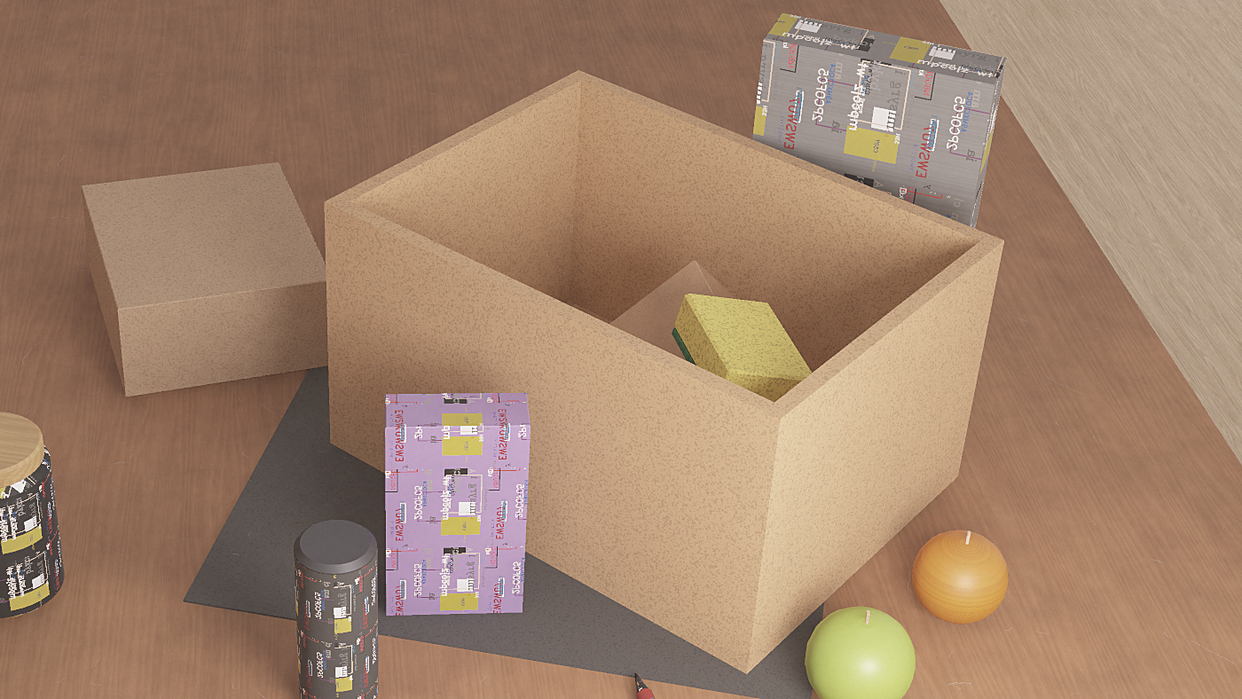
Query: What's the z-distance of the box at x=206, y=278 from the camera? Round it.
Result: As far as I can tell, the box at x=206, y=278 is 161 centimetres from the camera.
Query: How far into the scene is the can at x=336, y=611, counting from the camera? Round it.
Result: The can at x=336, y=611 has a depth from the camera of 127 centimetres.
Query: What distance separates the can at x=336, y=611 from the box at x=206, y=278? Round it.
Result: Taking depth into account, the can at x=336, y=611 and the box at x=206, y=278 are 43 centimetres apart.
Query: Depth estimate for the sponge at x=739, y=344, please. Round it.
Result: The depth of the sponge at x=739, y=344 is 139 centimetres.
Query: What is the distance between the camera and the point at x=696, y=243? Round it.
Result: The depth of the point at x=696, y=243 is 164 centimetres.
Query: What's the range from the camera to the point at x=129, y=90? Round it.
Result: The depth of the point at x=129, y=90 is 206 centimetres.
